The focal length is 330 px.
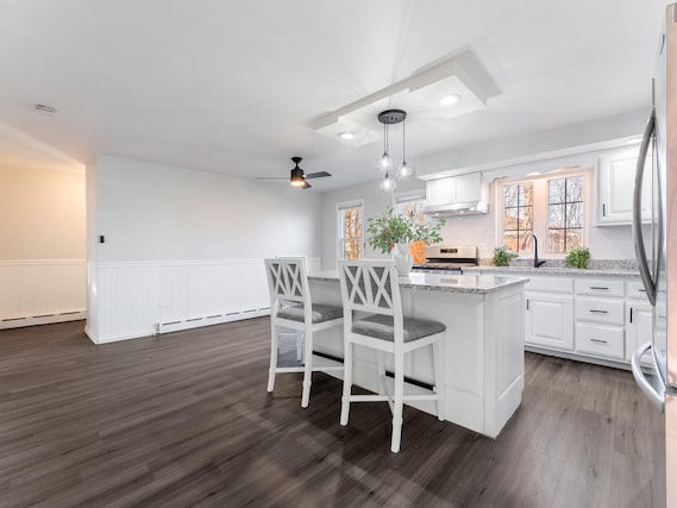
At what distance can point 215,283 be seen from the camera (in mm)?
5359

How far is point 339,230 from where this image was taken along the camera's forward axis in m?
6.81

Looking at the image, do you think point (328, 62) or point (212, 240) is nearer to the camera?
point (328, 62)

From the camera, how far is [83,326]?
16.9 ft

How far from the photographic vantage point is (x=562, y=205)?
154 inches

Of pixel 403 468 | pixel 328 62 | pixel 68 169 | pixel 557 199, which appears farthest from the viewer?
pixel 68 169

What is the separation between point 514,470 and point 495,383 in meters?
0.45

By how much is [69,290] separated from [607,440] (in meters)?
7.13

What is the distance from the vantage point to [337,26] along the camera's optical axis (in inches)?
72.0

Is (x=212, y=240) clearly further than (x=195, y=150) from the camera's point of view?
Yes

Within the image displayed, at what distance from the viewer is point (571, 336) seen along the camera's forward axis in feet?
10.9

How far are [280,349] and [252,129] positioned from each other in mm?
2439

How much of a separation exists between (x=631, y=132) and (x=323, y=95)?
2.85 metres

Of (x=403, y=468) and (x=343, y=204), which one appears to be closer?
(x=403, y=468)

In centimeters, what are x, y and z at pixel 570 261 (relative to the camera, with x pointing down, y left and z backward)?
(8, -260, -364)

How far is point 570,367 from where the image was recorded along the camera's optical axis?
126 inches

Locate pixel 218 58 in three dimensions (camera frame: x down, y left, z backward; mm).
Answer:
(-1283, 788, -2173)

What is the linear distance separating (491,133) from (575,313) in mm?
2080

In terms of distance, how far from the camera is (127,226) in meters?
4.45

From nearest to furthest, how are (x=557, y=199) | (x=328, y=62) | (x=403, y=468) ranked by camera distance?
(x=403, y=468) < (x=328, y=62) < (x=557, y=199)

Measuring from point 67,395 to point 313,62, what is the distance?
3172mm

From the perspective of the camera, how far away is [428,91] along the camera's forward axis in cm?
232

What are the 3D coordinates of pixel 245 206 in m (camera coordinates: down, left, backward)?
(-0.83, 1.61, -5.74)
